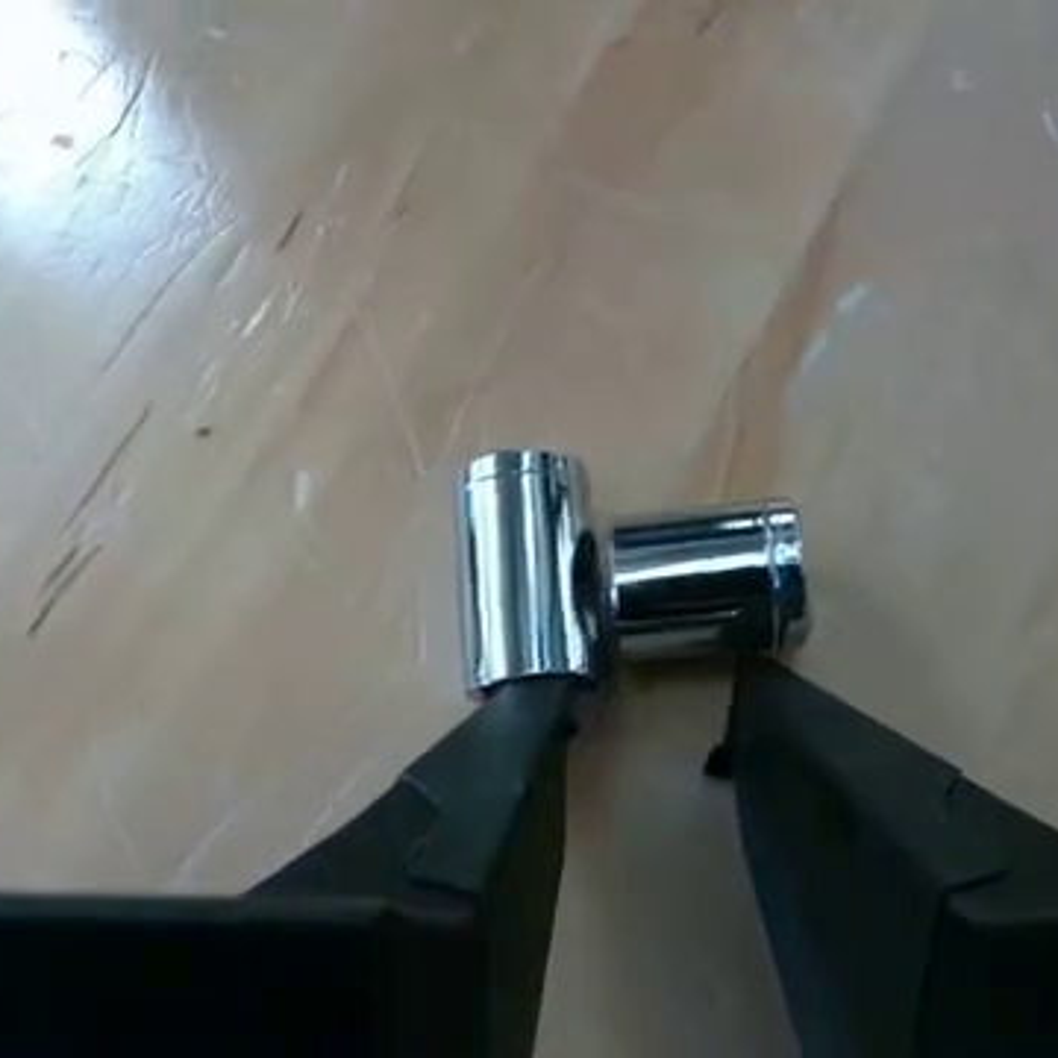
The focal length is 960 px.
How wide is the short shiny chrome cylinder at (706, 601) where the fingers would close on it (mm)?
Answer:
20 mm
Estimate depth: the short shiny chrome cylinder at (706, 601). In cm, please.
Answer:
9.8 cm
